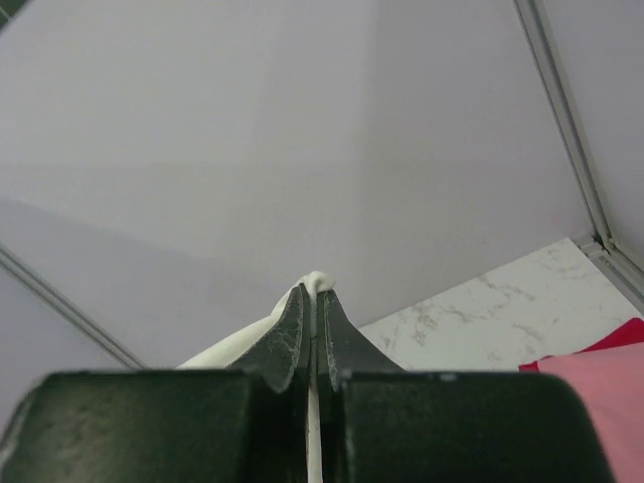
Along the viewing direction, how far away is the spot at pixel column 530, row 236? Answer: About 84.6 centimetres
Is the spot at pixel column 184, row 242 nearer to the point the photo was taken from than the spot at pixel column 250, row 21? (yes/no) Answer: No
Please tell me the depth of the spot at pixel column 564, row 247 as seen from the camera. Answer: About 82.4 centimetres
